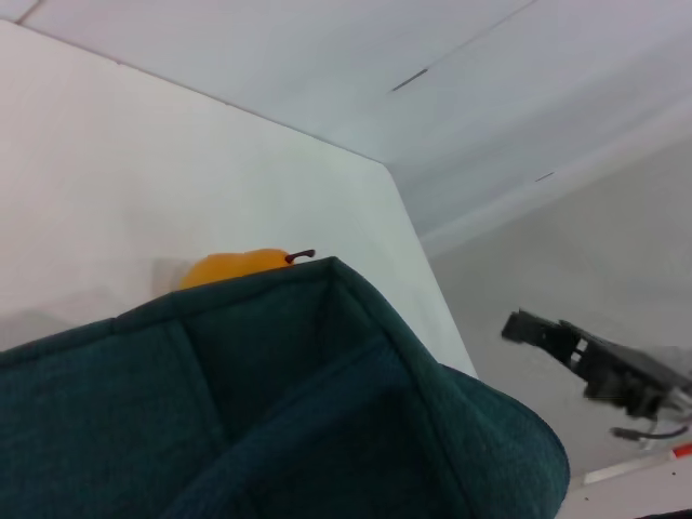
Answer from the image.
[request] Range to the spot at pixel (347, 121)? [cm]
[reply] 73.9 cm.
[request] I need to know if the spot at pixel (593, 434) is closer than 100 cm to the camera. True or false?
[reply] False.
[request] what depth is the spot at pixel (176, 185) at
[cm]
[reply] 49.4 cm.
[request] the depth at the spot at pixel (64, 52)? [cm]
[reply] 44.1 cm.
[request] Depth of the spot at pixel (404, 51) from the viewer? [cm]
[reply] 62.7 cm.
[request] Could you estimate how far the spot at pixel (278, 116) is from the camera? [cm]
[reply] 66.6 cm.
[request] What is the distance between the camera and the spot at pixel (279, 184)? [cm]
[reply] 63.7 cm.
